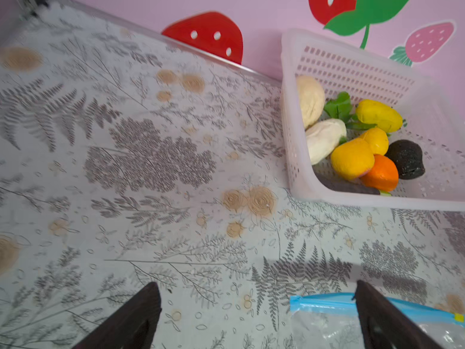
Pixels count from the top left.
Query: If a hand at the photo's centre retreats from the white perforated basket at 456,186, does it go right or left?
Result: Left.
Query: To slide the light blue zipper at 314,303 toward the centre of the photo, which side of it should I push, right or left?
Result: Right.
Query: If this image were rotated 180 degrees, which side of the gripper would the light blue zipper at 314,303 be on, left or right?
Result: Left.
